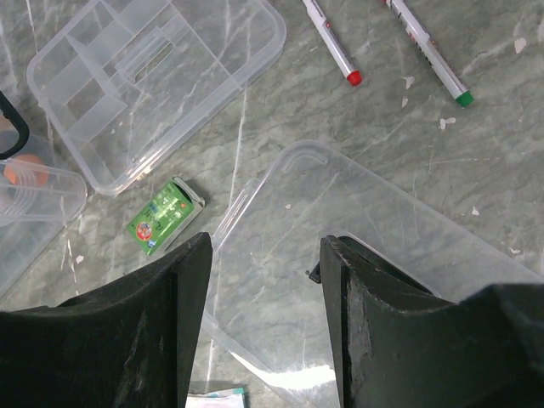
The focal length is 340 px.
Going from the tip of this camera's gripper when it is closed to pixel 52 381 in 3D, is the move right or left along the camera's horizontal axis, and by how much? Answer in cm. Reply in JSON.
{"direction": "left", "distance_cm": 3.1}

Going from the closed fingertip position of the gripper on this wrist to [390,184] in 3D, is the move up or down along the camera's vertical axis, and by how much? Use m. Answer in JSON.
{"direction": "up", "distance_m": 0.030}

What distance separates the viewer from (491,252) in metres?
0.229

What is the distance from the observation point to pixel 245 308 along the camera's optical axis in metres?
0.267

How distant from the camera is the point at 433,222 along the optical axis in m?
0.239

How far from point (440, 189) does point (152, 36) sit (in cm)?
28.0

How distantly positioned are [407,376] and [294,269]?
0.659ft

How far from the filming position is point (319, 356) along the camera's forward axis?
0.251m

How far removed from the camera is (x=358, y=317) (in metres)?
0.086

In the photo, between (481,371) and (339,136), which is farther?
(339,136)

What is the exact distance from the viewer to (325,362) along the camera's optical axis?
249mm

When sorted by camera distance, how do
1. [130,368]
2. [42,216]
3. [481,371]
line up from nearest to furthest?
[481,371], [130,368], [42,216]

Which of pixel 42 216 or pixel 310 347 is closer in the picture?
pixel 310 347

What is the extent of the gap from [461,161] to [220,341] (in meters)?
0.230

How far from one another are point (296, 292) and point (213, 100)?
165 mm

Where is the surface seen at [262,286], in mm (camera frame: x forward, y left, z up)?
(265, 13, -67)

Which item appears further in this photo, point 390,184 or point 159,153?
point 159,153

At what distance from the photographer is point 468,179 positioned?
23.6 cm

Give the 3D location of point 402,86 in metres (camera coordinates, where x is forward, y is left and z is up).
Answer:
(0.251, -0.094, 0.087)

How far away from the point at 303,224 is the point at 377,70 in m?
0.132

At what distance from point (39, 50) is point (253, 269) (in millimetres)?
310

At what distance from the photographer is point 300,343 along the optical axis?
255 mm

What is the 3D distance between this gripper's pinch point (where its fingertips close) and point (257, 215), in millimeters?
121

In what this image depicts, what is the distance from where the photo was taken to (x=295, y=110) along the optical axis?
0.269m

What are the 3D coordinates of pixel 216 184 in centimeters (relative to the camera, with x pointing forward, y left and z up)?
(28.0, 5.2, 1.4)

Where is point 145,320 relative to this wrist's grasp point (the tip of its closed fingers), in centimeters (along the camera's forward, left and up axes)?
(-7.3, 2.7, -1.1)

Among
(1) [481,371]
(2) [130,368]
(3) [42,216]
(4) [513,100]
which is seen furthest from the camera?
(3) [42,216]
